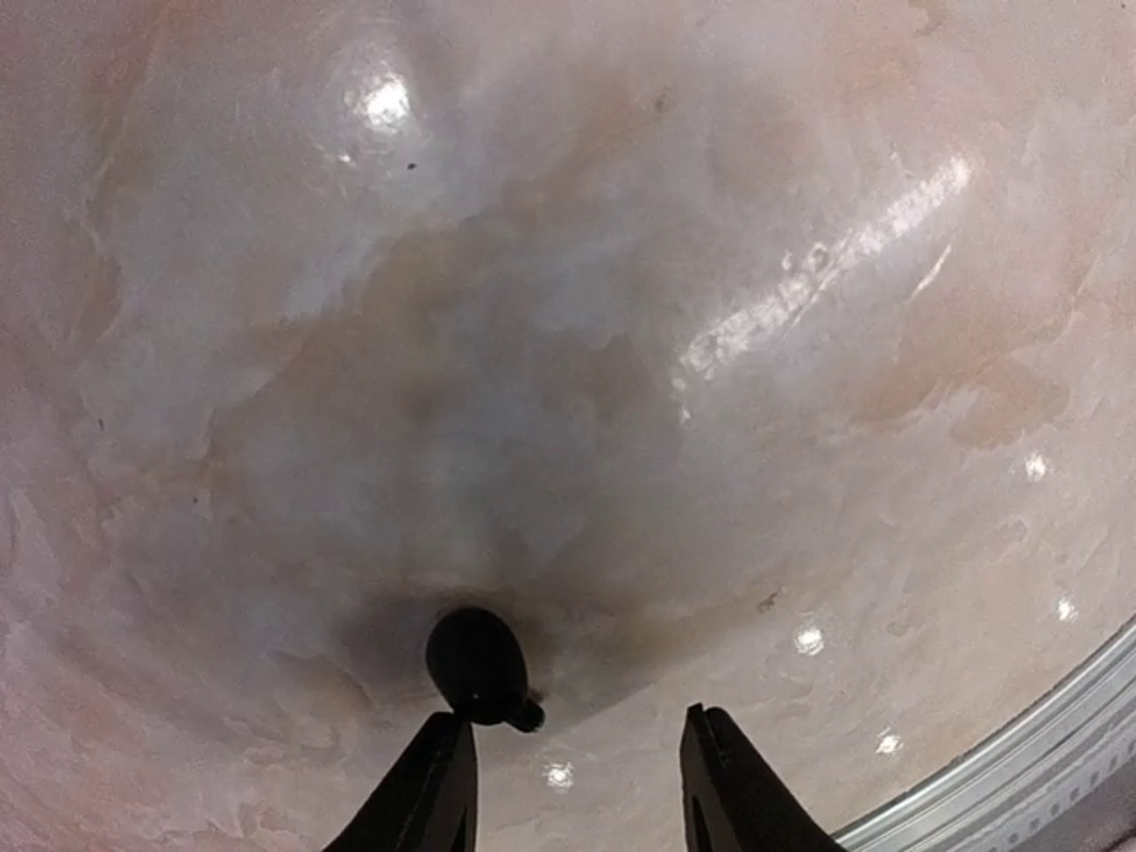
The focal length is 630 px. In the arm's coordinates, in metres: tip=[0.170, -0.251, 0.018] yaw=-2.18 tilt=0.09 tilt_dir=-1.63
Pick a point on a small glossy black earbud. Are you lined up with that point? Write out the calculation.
Small glossy black earbud: pixel (474, 661)
Going straight down, the gripper lands at: (570, 682)
Gap right in the image ≈ -0.016 m
Gap up in the image ≈ 0.014 m
Image right, in the arm's axes = (cos(yaw), sin(yaw)) = (cos(-2.18), sin(-2.18)) = (-0.572, -0.820)
Image up, in the arm's axes = (-sin(yaw), cos(yaw)) = (0.820, -0.572)
Move = gap right * image right + gap up * image up = -0.016 * (-0.572, -0.820) + 0.014 * (0.820, -0.572) = (0.021, 0.005) m
Target = tip + move = (0.170, -0.251) + (0.021, 0.005) = (0.191, -0.246) m
Distance to move = sqrt(0.021^2 + 0.005^2) = 0.022 m
Lined up (within 0.02 m)? 0.022 >= 0.02, so no
